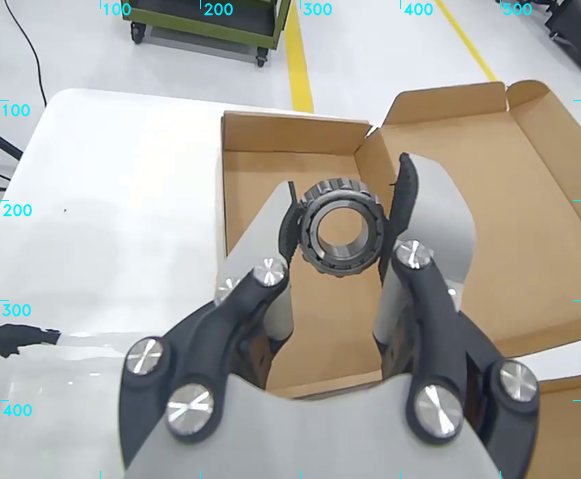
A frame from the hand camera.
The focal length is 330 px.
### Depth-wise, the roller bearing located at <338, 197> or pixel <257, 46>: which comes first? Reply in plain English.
I'd say the roller bearing located at <338, 197>.

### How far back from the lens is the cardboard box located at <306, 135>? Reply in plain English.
It's about 17.8 inches away.

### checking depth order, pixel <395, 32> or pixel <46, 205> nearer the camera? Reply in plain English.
Pixel <46, 205> is nearer the lens.

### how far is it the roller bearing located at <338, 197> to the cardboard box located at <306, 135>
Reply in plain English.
14.1 inches

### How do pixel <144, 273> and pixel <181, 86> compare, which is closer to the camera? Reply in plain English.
Pixel <144, 273>, I think.

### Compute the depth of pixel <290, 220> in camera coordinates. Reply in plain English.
The camera is 4.4 inches from pixel <290, 220>.

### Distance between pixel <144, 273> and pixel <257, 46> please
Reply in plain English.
The distance is about 52.1 inches.

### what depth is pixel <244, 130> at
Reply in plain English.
Pixel <244, 130> sits about 16.9 inches away.

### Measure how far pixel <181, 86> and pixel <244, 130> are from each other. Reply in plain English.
I'd say 41.8 inches.

